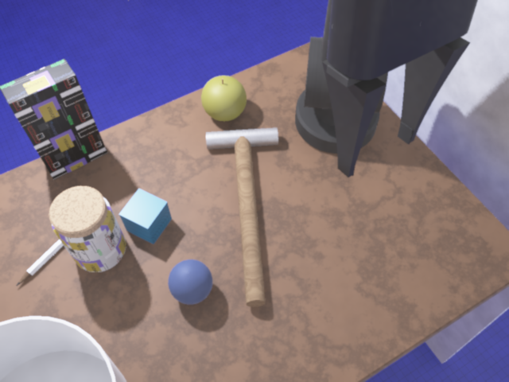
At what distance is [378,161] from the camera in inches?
31.48

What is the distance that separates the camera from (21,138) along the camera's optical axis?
5.364 feet

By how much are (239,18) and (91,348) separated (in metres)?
1.564

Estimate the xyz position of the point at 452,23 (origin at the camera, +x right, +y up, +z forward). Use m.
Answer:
(0.119, 0.100, 0.312)

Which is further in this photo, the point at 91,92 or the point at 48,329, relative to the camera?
the point at 91,92

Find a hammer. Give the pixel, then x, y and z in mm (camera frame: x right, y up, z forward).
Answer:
(246, 201), at (-11, -15, 733)

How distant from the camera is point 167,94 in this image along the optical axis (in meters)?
1.732

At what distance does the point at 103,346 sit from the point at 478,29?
64.6cm

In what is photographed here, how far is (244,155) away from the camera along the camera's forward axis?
2.546 feet

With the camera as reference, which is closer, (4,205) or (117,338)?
(117,338)

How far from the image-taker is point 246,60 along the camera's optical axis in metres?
1.816

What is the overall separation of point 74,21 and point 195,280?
159.7 centimetres

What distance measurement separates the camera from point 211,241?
728 mm

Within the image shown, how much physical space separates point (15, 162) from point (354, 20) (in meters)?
1.525

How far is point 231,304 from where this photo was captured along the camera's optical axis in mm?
679

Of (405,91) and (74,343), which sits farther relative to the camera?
(74,343)

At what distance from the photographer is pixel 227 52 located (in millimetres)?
1835

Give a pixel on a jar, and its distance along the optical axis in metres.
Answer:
(87, 228), 0.613 metres

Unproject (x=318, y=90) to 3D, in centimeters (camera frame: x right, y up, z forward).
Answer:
(8.8, 13.9, 71.8)
